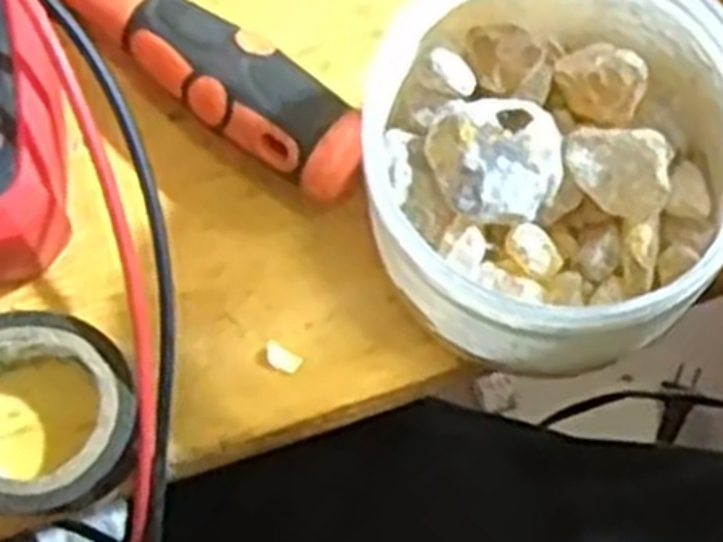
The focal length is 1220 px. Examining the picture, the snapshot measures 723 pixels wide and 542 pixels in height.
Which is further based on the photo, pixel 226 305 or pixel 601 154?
pixel 226 305

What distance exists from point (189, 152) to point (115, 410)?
71 millimetres

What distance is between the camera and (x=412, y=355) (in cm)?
29.5

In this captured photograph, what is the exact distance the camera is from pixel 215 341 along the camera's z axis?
0.30m

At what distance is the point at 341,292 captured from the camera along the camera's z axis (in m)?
0.30

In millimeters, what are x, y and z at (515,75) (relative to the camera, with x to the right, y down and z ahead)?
(36, -45, 278)

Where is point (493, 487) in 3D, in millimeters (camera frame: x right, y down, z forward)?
(45, 74, 417)

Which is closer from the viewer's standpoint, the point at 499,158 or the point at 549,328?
the point at 549,328

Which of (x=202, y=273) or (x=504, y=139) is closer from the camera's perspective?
(x=504, y=139)

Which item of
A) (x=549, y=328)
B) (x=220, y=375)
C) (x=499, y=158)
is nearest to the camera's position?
(x=549, y=328)

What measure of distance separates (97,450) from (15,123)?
7.6 centimetres

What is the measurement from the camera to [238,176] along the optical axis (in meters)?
0.31

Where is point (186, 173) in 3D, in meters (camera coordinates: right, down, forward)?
(-0.044, -0.025, 0.311)

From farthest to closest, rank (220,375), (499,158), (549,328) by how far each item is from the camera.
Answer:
(220,375) > (499,158) > (549,328)

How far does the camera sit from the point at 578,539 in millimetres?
409

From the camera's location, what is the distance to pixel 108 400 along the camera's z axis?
279 millimetres

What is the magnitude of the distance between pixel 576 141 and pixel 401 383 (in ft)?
0.23

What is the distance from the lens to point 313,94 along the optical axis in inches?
11.51

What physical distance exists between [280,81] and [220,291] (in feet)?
0.18

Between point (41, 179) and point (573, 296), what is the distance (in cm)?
12.4

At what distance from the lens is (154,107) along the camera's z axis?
12.39 inches

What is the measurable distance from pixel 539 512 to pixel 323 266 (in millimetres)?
155

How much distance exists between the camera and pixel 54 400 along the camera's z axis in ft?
0.97
